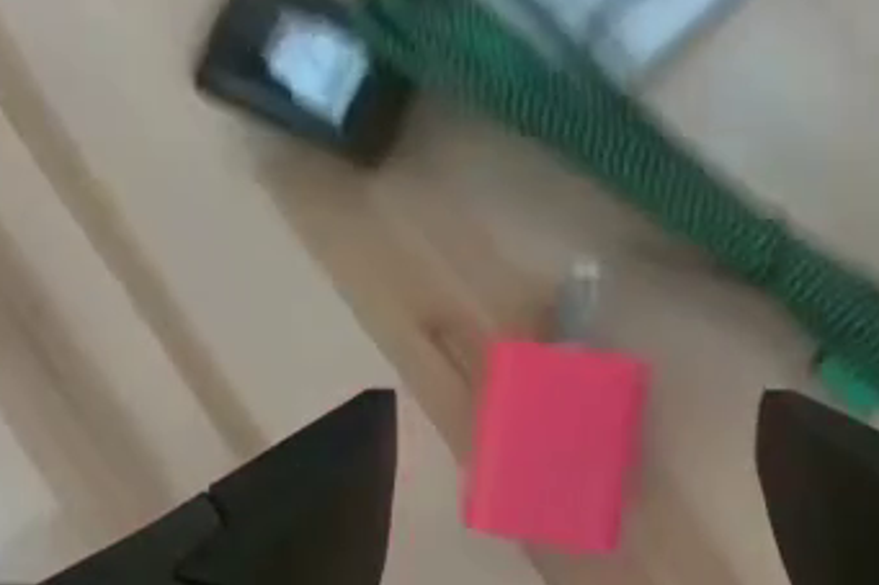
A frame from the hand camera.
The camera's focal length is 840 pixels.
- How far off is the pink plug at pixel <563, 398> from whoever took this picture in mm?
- Around 162 mm.
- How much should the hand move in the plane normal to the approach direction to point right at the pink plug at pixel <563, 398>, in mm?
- Right 1 mm / down 24 mm.
